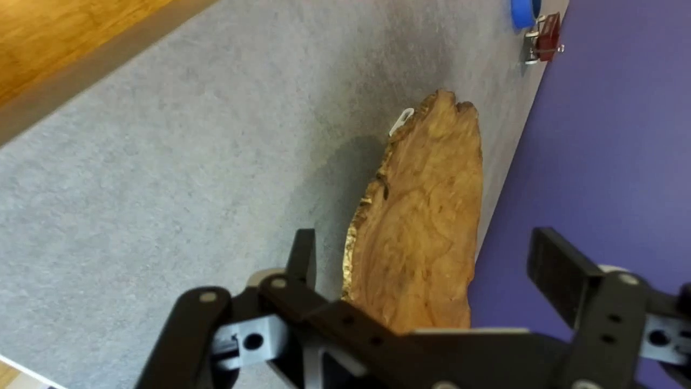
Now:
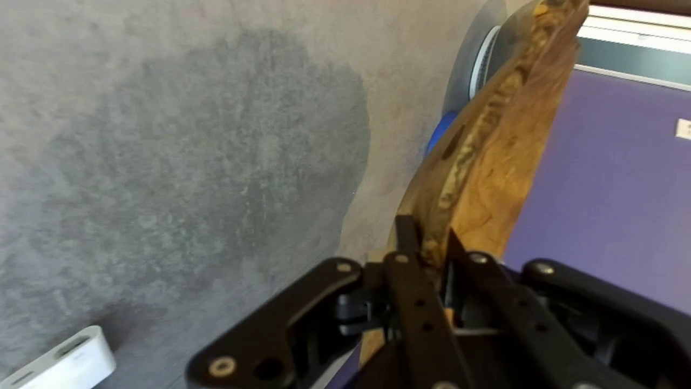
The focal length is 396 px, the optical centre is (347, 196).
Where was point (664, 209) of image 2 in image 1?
out of view
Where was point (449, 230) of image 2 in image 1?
on the gripper
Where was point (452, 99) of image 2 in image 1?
out of view
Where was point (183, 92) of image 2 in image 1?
out of view
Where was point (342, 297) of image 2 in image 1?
on the gripper
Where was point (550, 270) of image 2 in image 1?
on the gripper
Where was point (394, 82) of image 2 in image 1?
out of view
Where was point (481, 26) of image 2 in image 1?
out of view
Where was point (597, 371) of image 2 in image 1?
on the gripper
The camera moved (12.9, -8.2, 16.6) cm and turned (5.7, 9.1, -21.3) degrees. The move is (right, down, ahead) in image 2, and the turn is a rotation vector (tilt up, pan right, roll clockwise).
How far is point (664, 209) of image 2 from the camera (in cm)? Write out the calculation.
Match in image 1: out of view, so can't triangulate
Depth by eye ~ 73.4 cm
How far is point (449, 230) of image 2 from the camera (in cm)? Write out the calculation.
Match in image 1: it moves with the camera, so can't triangulate
Depth by eye ~ 14.7 cm
